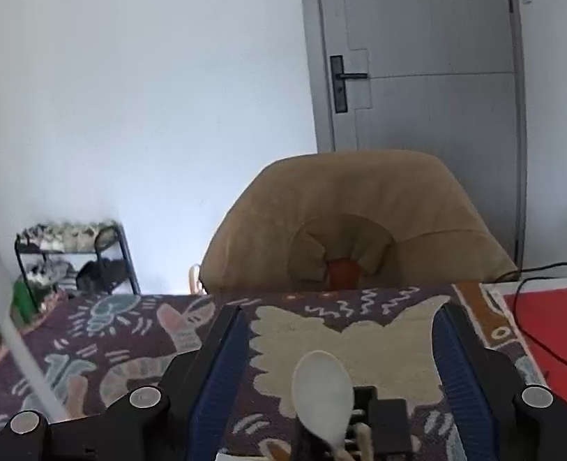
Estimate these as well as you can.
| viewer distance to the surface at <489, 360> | 0.3ft |
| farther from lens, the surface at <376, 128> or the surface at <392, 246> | The surface at <376, 128> |
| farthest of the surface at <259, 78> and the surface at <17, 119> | The surface at <17, 119> |
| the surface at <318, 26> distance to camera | 5.1ft |
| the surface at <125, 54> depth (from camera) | 5.7ft |
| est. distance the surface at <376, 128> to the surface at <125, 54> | 3.9ft |
